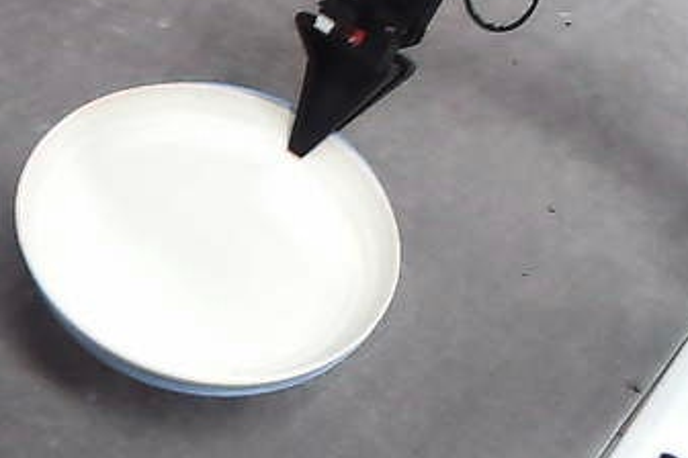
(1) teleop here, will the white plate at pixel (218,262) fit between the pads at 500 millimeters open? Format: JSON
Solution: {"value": true}
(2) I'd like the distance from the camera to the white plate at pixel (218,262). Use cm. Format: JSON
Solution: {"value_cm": 54.6}
